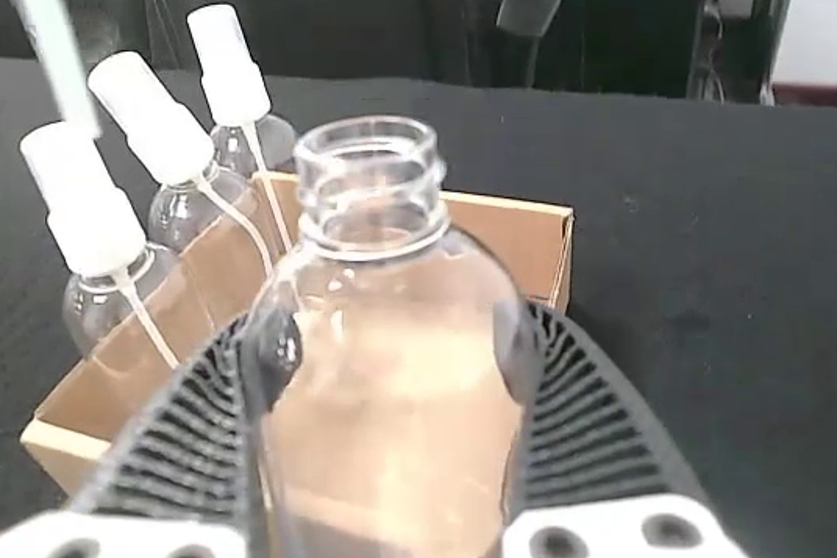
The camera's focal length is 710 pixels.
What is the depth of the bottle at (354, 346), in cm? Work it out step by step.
True size ~ 4.5 cm
Edges: (242, 346), (533, 346)
Size in the image = 533 - 242 = 291 px
Depth = focal length * true size / size in the image = 710 * 4.5 / 291 = 11.0 cm
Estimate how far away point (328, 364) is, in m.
0.10
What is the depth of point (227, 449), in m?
0.09
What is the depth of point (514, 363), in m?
0.11
